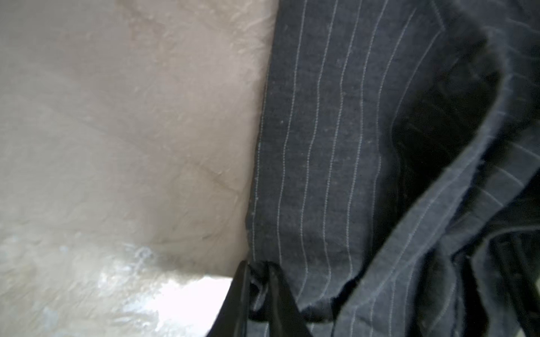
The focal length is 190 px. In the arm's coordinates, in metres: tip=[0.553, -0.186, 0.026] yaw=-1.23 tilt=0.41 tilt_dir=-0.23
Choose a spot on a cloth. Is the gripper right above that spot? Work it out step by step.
Cloth: pixel (398, 149)
Spot straight below the gripper: (257, 271)
Error right in the picture ≈ 0.067 m
Error up in the picture ≈ 0.057 m
Picture right, in the arm's axes = (cos(yaw), sin(yaw)) = (cos(-1.23), sin(-1.23)) = (0.334, -0.942)
Picture up, in the arm's axes = (-sin(yaw), cos(yaw)) = (0.942, 0.334)
Move = error right · picture right + error up · picture up = 0.067 · (0.334, -0.942) + 0.057 · (0.942, 0.334) = (0.076, -0.044) m
New position = tip + move = (0.553, -0.186) + (0.076, -0.044) = (0.629, -0.230) m
Length of the move = √(0.076² + (-0.044)²) = 0.088 m
Lined up (within 0.02 m)? 0.088 ≥ 0.02, so no
